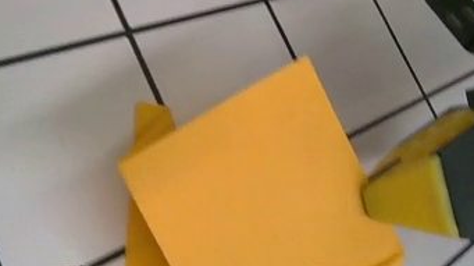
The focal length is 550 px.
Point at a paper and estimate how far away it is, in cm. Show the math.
Location: (250, 215)
Edges: (127, 247), (397, 238)
Size in the image = √((397 − 127)² + (247 − 238)²) = 270 px
True size ≈ 12.2 cm
Depth = focal length × true size / size in the image = 550 × 12.2 / 270 = 24.9 cm
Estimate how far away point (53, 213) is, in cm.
23.8
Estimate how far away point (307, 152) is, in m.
0.238
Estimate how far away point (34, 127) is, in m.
0.247
